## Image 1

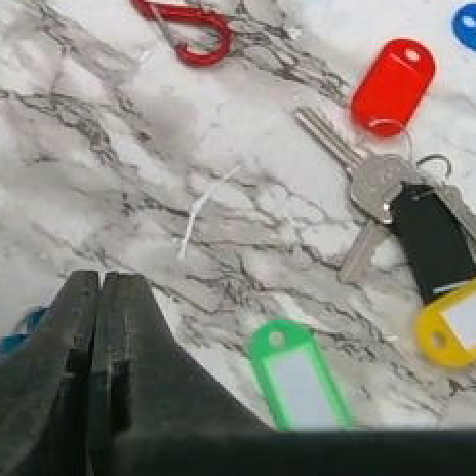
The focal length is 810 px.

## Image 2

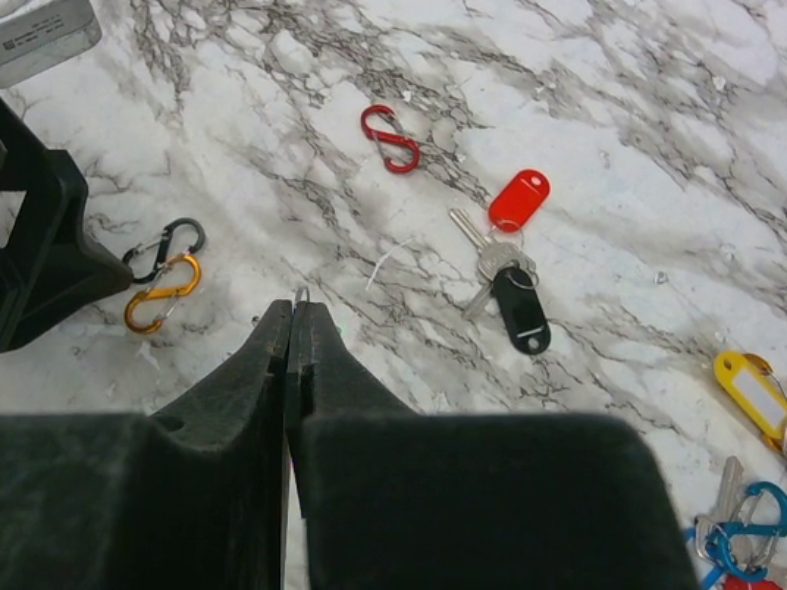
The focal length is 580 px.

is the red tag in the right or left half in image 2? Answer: right
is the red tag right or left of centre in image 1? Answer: right
